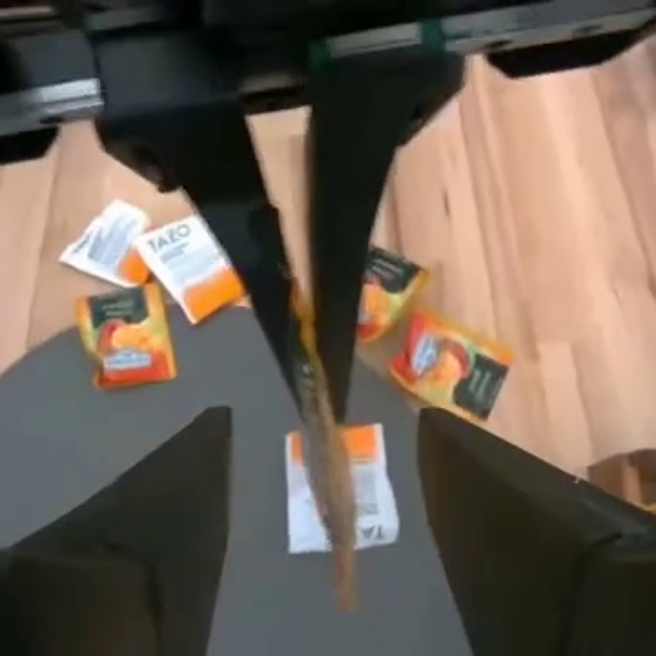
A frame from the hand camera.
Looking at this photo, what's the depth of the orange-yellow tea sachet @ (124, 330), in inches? 16.8 inches.
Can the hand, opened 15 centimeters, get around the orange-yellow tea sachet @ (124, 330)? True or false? True.
